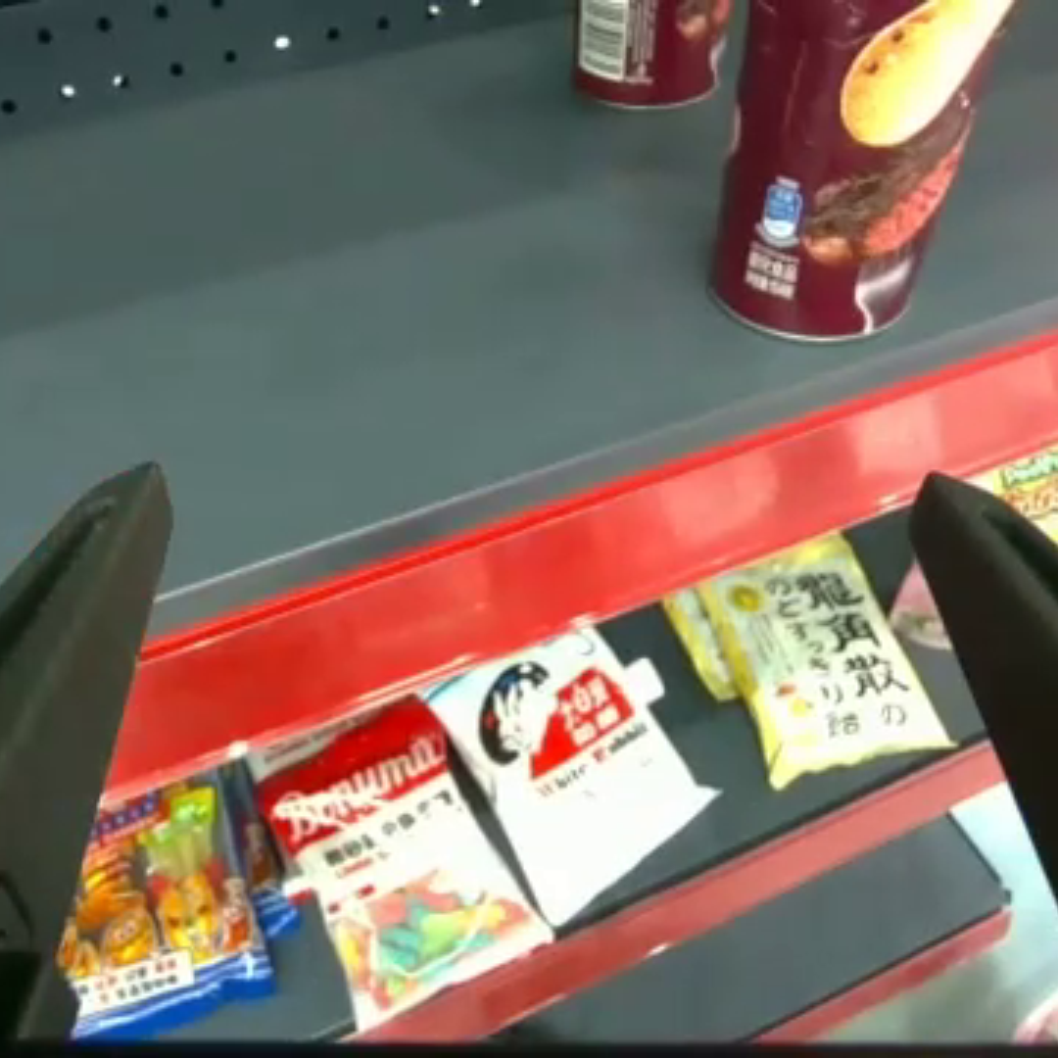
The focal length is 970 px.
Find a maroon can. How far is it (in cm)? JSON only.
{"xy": [865, 69], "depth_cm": 23.9}
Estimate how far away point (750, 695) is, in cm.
66.8
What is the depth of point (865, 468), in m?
0.30
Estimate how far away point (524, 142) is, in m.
0.40
